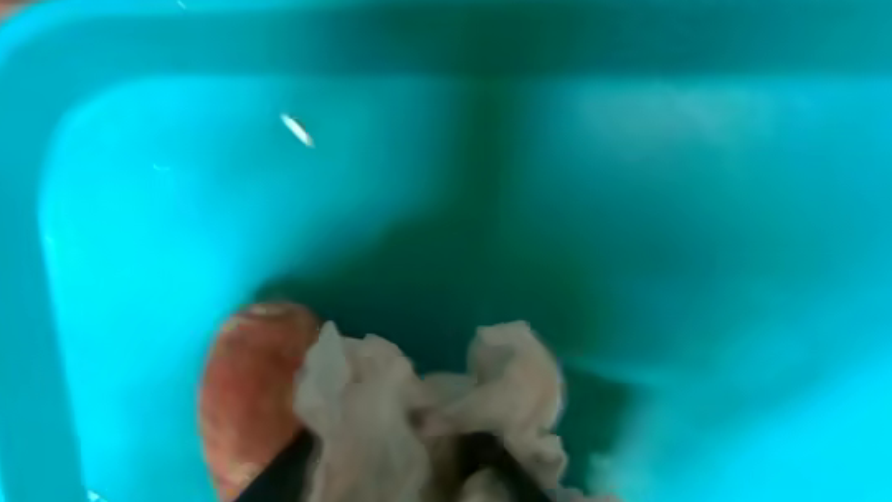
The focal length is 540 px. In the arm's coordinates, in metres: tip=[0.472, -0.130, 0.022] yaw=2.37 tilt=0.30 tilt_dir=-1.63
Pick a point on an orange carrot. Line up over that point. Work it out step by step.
Orange carrot: pixel (253, 393)
Going straight down, the gripper lands at: (394, 448)
Error right in the image ≈ -0.027 m
Error up in the image ≈ 0.007 m
Image right, in the arm's axes = (cos(yaw), sin(yaw)) = (cos(2.37), sin(2.37)) = (-0.717, 0.697)
Image up, in the arm's axes = (-sin(yaw), cos(yaw)) = (-0.697, -0.717)
Move = error right * image right + error up * image up = -0.027 * (-0.717, 0.697) + 0.007 * (-0.697, -0.717) = (0.014, -0.024) m
Target = tip + move = (0.472, -0.130) + (0.014, -0.024) = (0.486, -0.154) m
Length of the move = sqrt(0.014^2 + (-0.024)^2) = 0.028 m
Lined up already (within 0.02 m)? 0.028 >= 0.02, so no
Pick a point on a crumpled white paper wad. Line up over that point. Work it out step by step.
Crumpled white paper wad: pixel (431, 415)
Going straight down, the gripper lands at: (394, 448)
Error right in the image ≈ 0.007 m
Error up in the image ≈ 0.010 m
Image right, in the arm's axes = (cos(yaw), sin(yaw)) = (cos(2.37), sin(2.37)) = (-0.717, 0.697)
Image up, in the arm's axes = (-sin(yaw), cos(yaw)) = (-0.697, -0.717)
Move = error right * image right + error up * image up = 0.007 * (-0.717, 0.697) + 0.010 * (-0.697, -0.717) = (-0.012, -0.002) m
Target = tip + move = (0.472, -0.130) + (-0.012, -0.002) = (0.460, -0.132) m
Length of the move = sqrt((-0.012)^2 + (-0.002)^2) = 0.012 m
Lined up already (within 0.02 m)? 0.012 < 0.02, so yes
